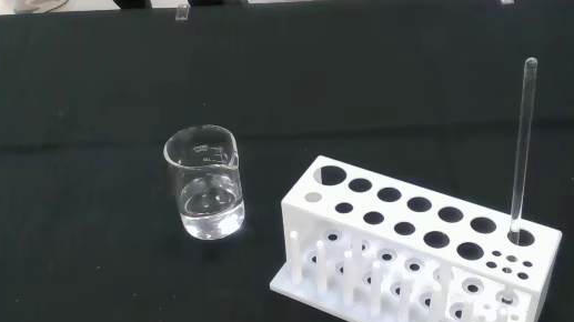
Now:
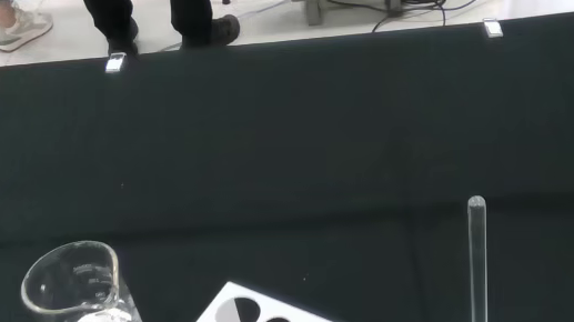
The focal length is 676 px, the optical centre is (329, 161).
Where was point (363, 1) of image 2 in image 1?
out of view
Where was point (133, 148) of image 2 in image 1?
[209, 77]
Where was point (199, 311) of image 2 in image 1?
[281, 192]
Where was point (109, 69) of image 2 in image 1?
[178, 17]
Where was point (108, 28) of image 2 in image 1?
[126, 2]
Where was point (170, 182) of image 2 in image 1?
[244, 103]
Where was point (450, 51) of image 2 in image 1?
[469, 13]
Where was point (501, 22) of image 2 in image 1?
out of view
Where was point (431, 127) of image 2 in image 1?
[457, 69]
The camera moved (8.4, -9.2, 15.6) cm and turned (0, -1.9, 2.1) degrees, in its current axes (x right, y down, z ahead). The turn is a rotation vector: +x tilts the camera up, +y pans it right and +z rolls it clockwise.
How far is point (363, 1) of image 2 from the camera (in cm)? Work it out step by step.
In image 1: out of view, so can't triangulate
Depth by eye ≈ 255.1 cm
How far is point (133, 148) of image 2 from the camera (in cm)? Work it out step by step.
In image 1: (209, 77)
Lens distortion: small
Corrected for the turn = (209, 77) rotated by (0, 1.9, -2.1) degrees = (229, 81)
Shift in x = 229 - 133 = 96 px
Pixels from centre = 229 - 329 = -100 px
Depth = (focal length × move right - pixels from centre × move ahead) / shift = (676 × 8.4 - (-100) × 15.6) / 96 = (5678.4 - (-1560)) / 96 = 7238.4 / 96 = 75.4 cm
